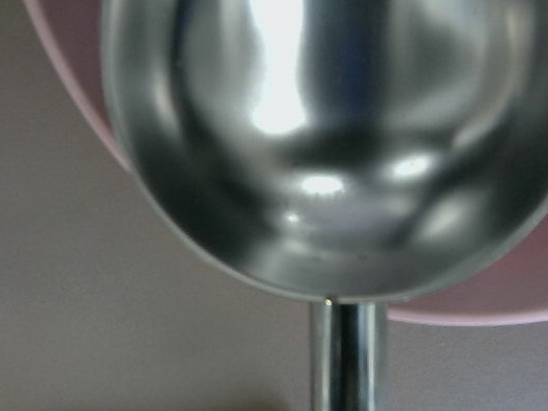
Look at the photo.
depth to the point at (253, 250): 10.0 cm.
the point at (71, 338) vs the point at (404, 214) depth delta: 13.3 cm.
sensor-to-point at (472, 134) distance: 10.4 cm.
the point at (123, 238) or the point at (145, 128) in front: The point at (145, 128).
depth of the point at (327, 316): 10.1 cm.
